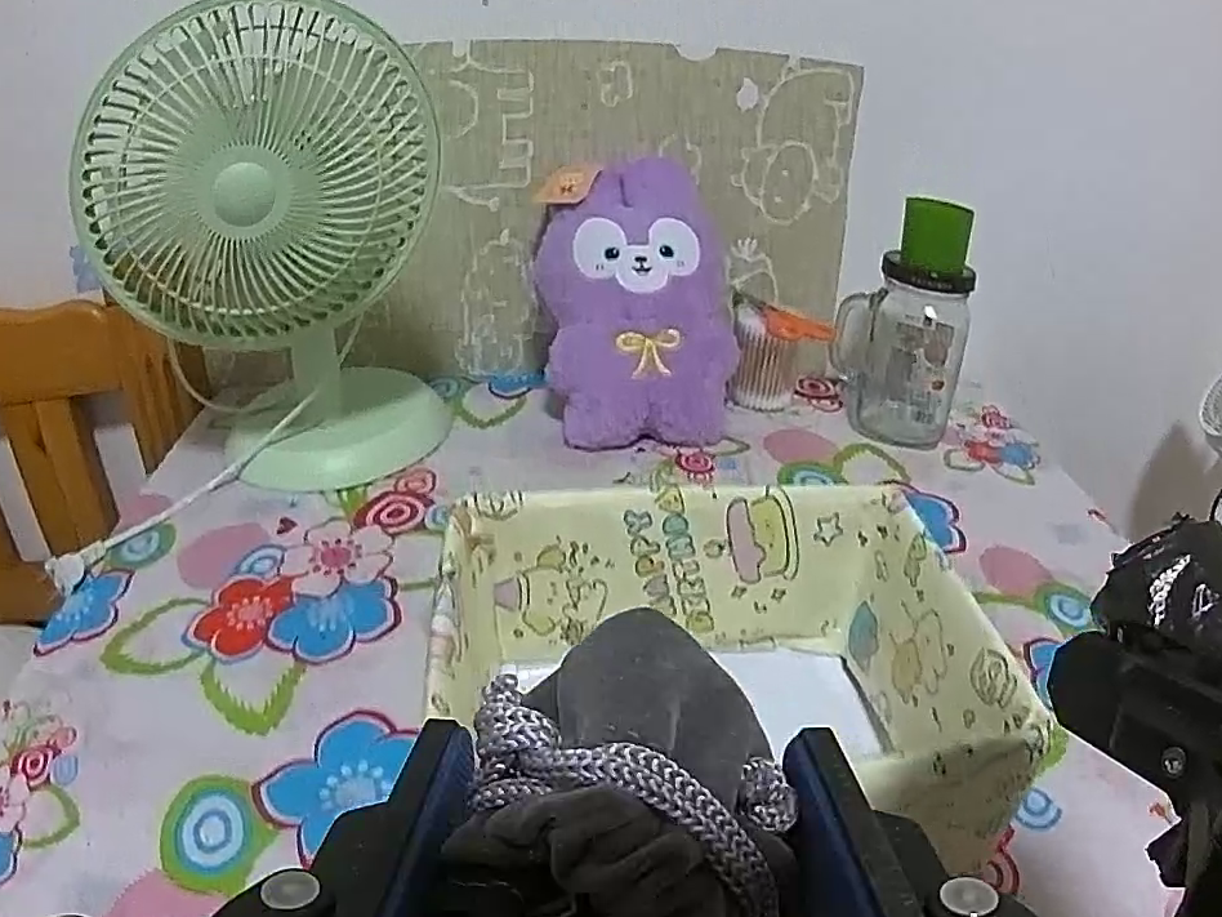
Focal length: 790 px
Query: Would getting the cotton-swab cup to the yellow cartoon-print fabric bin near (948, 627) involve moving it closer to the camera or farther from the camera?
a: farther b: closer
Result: b: closer
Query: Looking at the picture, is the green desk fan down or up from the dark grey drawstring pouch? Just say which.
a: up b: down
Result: a: up
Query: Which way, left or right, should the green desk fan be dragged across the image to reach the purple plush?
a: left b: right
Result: b: right
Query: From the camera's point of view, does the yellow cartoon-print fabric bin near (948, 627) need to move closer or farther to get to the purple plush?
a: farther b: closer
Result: a: farther
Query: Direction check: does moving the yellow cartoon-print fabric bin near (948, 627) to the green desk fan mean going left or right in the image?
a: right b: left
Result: b: left
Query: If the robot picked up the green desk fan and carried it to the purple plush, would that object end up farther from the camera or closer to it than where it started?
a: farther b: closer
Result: a: farther
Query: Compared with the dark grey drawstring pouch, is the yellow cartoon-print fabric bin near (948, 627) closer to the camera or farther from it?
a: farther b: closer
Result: a: farther
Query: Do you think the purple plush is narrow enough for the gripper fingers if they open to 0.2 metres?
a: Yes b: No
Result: a: Yes
